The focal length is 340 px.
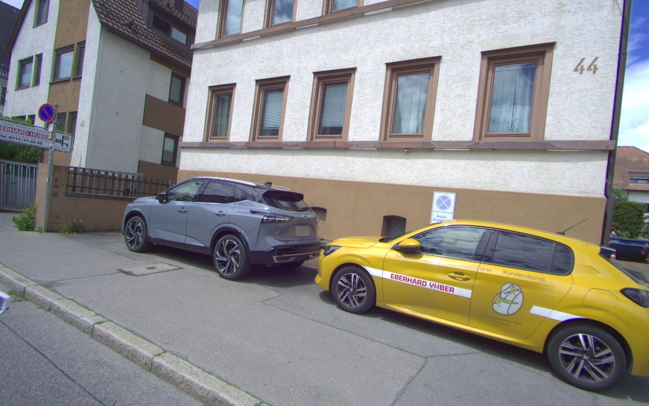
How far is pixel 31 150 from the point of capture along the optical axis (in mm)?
12938

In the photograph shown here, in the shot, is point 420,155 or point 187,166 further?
point 187,166

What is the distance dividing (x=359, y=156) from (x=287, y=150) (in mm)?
1932

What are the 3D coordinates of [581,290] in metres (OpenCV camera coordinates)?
(2.57, 0.84, 3.32)

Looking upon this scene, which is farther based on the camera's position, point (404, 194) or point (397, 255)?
point (404, 194)

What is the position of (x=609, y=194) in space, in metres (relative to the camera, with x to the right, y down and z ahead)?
(4.37, -0.12, 5.12)

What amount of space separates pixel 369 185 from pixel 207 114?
18.4 feet

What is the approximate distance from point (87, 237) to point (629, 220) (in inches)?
935

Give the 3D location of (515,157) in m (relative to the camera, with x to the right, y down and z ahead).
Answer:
(3.27, -0.74, 5.75)

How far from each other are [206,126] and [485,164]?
753cm

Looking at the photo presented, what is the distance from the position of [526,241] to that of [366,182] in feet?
12.0

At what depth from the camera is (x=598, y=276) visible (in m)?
3.34

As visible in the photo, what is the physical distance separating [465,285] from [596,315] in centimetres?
119

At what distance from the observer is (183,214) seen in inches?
238

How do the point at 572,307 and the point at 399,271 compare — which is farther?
the point at 399,271

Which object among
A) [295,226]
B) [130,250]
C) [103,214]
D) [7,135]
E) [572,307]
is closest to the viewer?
[572,307]

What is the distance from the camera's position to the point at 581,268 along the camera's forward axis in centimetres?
342

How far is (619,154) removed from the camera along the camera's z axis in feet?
16.8

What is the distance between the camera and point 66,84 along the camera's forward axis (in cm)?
1462

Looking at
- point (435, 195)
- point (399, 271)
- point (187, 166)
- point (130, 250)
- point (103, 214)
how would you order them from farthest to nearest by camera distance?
point (187, 166), point (103, 214), point (130, 250), point (435, 195), point (399, 271)

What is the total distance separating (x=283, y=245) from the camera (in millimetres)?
5309

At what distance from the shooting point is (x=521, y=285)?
11.6 feet

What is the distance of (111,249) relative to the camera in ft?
22.1
